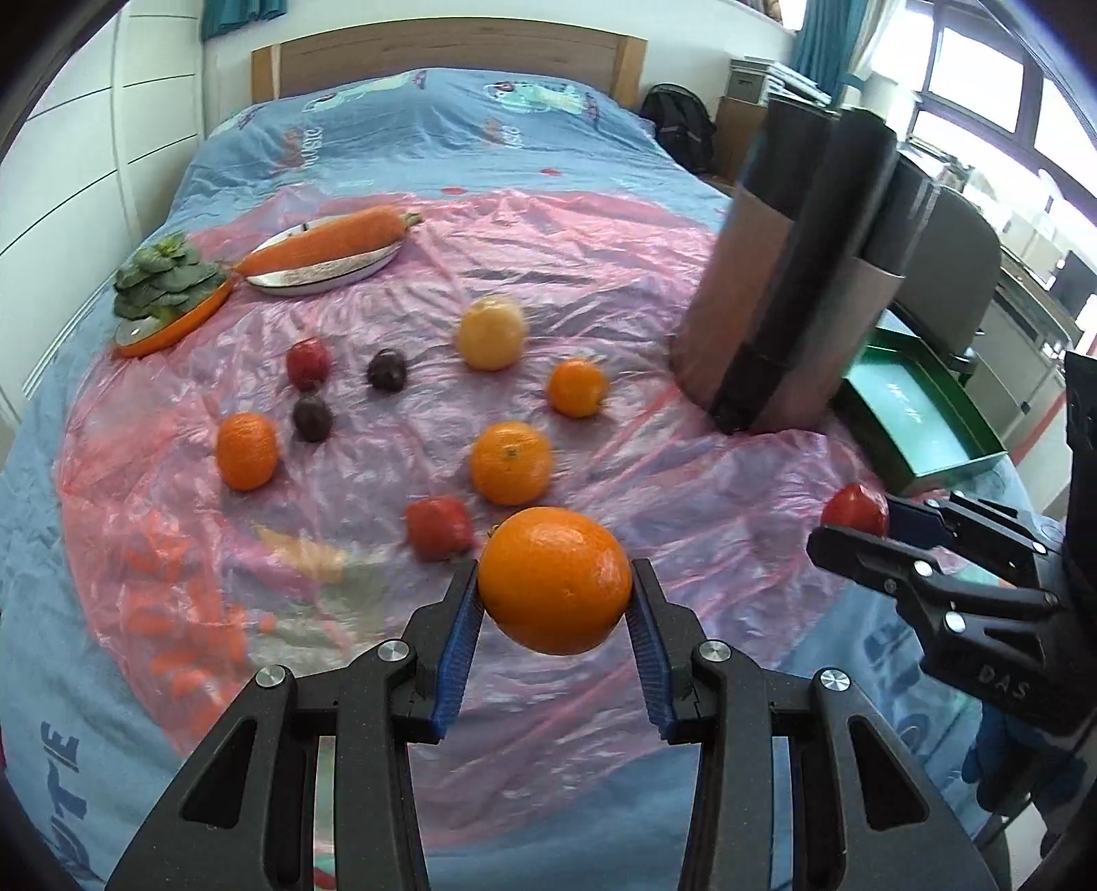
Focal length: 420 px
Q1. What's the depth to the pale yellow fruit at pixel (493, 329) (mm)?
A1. Roughly 265 mm

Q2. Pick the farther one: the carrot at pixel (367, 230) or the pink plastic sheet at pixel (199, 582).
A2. The carrot

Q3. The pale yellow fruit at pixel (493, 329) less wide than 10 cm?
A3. Yes

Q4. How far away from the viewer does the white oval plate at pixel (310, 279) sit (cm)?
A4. Roughly 33.0 cm

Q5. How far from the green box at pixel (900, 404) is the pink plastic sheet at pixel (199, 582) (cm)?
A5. Roughly 61.5 cm

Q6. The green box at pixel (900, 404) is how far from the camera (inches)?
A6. Roughly 13.6 in

